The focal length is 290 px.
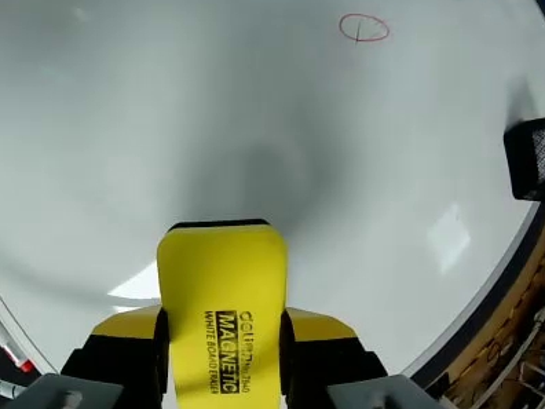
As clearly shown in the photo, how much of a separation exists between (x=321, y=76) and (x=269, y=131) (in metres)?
0.053

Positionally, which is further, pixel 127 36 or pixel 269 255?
pixel 127 36

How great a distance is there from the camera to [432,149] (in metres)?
0.199

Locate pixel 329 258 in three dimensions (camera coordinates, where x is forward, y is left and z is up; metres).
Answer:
(0.185, -0.038, -0.035)

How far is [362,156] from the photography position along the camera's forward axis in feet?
0.607

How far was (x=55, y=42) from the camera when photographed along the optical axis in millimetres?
134

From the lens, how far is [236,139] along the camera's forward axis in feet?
0.546

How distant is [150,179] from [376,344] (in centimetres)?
20.4

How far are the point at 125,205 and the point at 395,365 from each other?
0.248 meters

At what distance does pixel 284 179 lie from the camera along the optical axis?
0.572ft

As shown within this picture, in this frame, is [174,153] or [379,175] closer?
[174,153]

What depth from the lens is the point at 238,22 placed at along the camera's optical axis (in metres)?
0.161

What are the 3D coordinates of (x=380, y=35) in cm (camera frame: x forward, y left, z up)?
(18.4, -8.8, 12.6)

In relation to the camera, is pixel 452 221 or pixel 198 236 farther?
pixel 452 221

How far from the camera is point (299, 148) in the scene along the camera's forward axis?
0.574ft

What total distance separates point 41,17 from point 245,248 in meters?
0.219

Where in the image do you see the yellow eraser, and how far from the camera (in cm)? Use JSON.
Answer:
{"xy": [223, 324], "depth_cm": 9.6}

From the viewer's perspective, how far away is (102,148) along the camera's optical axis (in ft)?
0.489
